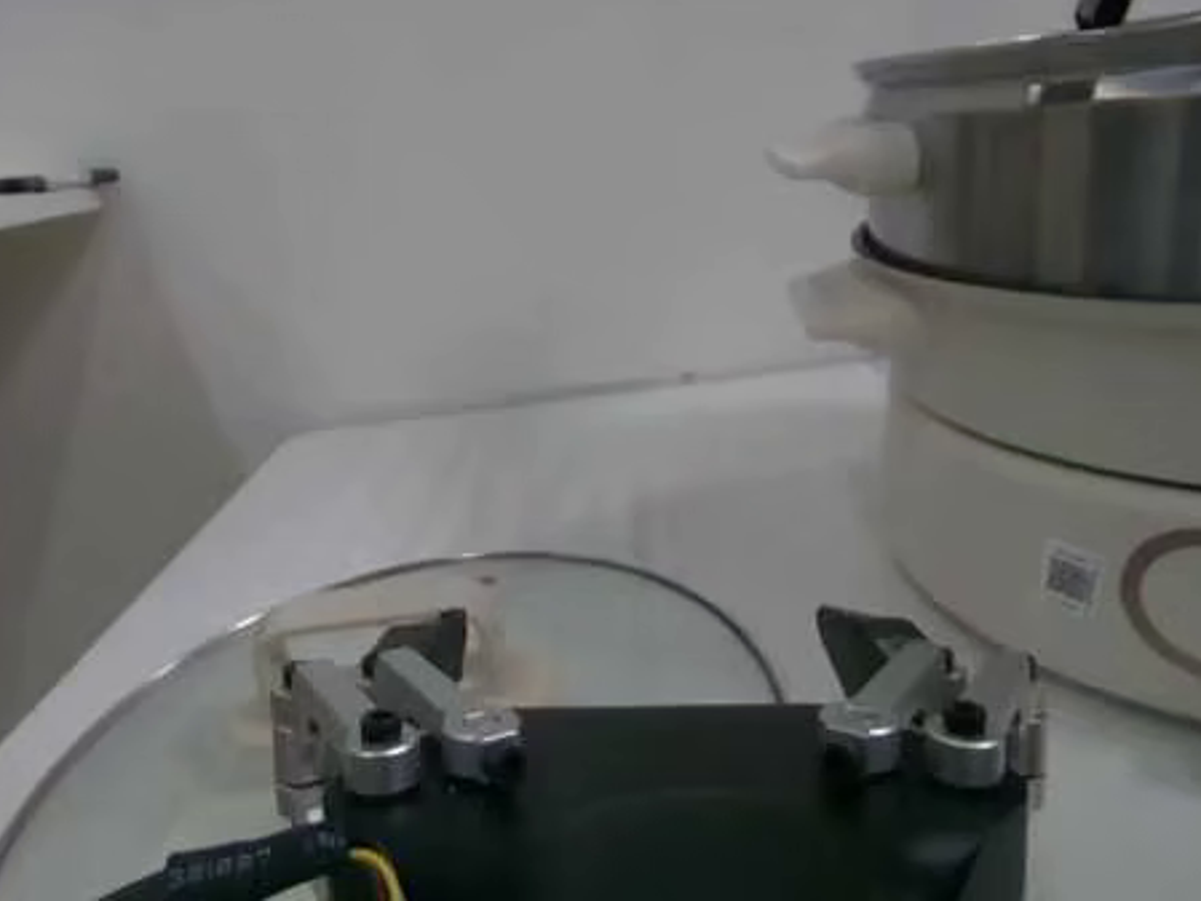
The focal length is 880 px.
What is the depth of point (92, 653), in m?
0.427
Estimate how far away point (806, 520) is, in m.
0.459
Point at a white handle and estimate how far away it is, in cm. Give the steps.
Pixel: (854, 153)
Opposite edges: (843, 121), (843, 188)
Apparent span = 188 − 121 = 67 px
Actual span ≈ 2.5 cm
Depth = focal length × actual span / apparent span = 880 × 2.5 / 67 = 32.8 cm
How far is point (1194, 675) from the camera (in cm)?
27.0
